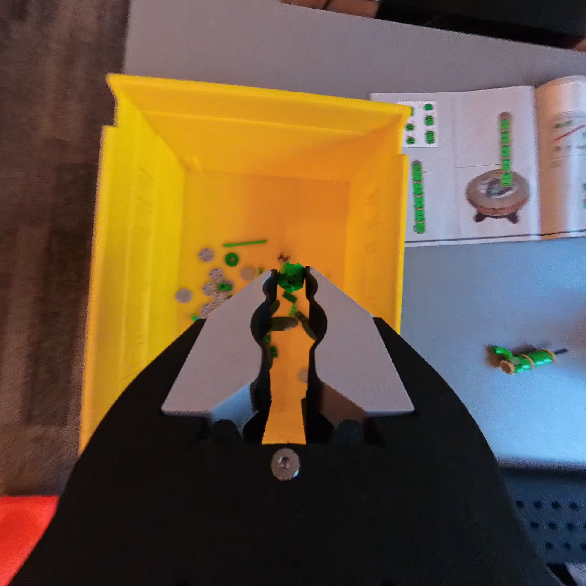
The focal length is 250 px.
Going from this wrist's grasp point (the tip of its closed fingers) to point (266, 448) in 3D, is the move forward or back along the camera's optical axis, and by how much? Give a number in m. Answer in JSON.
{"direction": "back", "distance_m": 0.100}

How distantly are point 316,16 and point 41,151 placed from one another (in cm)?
119.4

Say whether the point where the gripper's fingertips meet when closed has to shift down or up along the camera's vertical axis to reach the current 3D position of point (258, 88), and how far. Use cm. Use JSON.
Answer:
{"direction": "up", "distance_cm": 12.9}

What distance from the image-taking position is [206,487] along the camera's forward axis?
0.047 m

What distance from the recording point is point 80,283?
3.076 feet

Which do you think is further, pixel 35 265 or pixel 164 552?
pixel 35 265

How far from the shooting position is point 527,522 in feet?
0.885

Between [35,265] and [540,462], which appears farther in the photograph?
[35,265]

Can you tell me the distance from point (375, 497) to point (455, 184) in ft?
1.105

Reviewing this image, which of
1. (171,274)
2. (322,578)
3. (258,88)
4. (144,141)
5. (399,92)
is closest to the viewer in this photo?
(322,578)

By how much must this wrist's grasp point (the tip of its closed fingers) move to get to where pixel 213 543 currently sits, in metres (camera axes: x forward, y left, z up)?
(-0.112, 0.013, -0.056)

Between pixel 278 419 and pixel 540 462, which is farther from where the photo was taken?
pixel 540 462

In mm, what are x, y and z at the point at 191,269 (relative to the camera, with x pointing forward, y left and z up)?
(265, 109, 25)

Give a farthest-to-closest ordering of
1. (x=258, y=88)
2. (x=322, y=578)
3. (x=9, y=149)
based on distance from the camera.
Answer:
1. (x=9, y=149)
2. (x=258, y=88)
3. (x=322, y=578)

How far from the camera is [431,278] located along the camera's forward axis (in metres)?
0.285

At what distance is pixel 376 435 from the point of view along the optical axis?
0.060 m

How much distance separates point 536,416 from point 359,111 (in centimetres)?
38.6

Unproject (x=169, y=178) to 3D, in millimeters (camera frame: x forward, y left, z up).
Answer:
(238, 119, 111)

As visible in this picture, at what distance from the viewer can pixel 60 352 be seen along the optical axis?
0.932m

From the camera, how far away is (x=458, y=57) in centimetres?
28.5

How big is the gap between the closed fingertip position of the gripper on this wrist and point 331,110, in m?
0.127

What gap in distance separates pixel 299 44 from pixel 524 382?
1.540ft

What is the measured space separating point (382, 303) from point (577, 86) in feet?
1.140

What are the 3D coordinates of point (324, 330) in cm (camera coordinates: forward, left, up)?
(9.1, -1.2, -1.4)

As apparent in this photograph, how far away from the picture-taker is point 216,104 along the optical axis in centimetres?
18.3

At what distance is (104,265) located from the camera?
0.168m

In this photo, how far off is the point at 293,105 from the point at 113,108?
117.9cm
